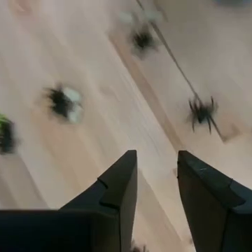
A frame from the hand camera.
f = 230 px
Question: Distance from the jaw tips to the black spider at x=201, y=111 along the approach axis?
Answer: 107 mm along the approach axis.

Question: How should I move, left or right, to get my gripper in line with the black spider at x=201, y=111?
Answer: Pretty sure it's right.

